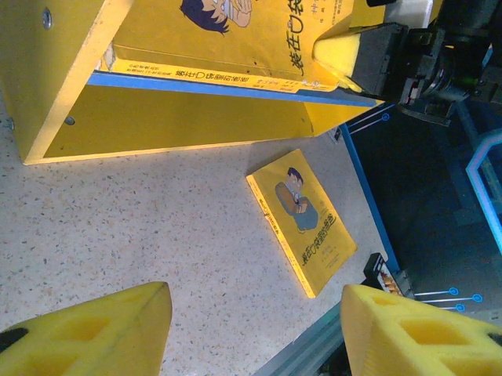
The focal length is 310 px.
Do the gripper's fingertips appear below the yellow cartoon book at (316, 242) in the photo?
Yes.
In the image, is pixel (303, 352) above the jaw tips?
No.
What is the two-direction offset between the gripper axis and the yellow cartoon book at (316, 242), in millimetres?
Shift 99 millimetres right and 233 millimetres down.
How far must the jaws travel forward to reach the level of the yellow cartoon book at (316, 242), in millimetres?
337 millimetres in the pointing direction.
